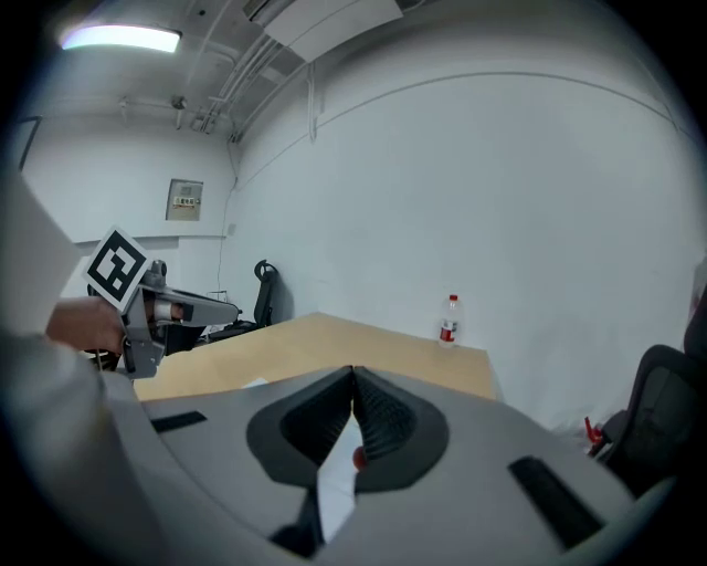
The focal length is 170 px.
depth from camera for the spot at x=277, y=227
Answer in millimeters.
1268
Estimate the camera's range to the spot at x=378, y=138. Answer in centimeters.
72.7
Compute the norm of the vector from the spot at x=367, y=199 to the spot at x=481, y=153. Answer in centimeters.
57.5
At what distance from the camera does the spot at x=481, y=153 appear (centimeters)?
49.1
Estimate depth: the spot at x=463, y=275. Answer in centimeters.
61.6
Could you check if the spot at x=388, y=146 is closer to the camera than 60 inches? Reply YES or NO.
YES.
